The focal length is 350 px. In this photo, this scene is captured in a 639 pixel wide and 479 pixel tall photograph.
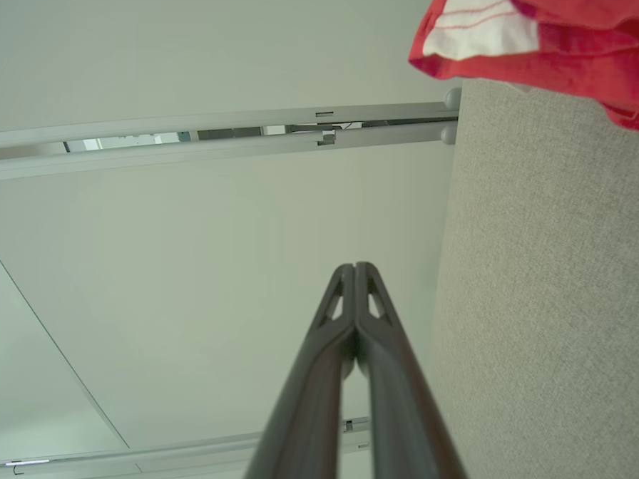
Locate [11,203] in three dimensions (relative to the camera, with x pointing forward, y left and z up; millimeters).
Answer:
(749, 644, 75)

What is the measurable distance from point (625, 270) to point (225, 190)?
0.713m

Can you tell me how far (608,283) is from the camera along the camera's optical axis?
0.179 m

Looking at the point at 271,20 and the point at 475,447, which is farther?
the point at 271,20

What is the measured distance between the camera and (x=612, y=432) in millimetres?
178

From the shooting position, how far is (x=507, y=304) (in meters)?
0.282

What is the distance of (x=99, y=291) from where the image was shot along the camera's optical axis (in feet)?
2.886

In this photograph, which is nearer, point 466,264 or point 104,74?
point 466,264

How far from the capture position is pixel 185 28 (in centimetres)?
61.4

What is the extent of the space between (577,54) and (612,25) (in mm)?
17

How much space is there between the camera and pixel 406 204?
811 mm

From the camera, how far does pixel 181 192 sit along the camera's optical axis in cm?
76.2

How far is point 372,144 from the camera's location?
737mm

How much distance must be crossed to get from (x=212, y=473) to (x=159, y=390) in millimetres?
328

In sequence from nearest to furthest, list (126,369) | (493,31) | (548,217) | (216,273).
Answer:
(493,31) → (548,217) → (216,273) → (126,369)

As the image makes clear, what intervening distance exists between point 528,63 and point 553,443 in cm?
25.2

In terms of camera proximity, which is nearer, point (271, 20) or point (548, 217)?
point (548, 217)

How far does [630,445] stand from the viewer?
0.548 ft

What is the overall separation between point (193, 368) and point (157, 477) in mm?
455

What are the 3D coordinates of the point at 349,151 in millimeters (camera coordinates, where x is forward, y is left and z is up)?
(742, -62, 185)

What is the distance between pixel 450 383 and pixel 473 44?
1.342ft

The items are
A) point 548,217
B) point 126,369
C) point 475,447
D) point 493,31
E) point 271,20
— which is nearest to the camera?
point 493,31

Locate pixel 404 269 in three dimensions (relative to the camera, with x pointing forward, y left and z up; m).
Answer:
(0.908, -0.222, -0.080)
